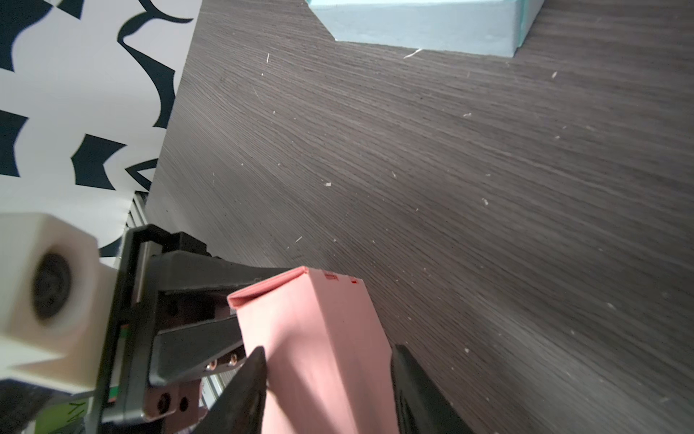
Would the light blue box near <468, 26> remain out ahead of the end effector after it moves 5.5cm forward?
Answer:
yes
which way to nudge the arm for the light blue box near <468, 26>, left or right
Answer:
right
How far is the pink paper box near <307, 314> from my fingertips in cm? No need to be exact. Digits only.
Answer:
2
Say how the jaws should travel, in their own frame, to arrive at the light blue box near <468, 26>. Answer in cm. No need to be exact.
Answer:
8 right, then 12 up, then 10 forward
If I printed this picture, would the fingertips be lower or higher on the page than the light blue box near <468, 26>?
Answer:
lower
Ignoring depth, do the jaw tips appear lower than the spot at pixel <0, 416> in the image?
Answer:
no
